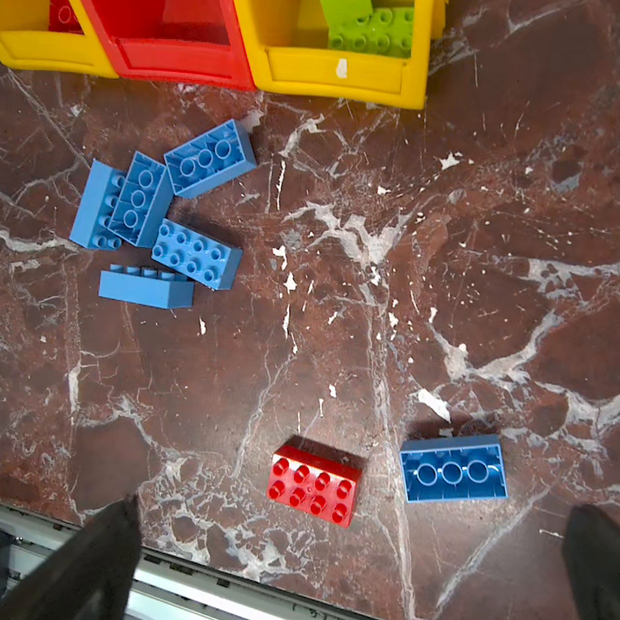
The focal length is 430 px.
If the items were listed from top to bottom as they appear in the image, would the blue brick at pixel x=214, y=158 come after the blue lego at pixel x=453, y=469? no
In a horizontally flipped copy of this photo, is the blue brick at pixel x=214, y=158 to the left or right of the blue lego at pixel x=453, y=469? right
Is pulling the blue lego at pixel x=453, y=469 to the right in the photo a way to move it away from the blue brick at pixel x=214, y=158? yes
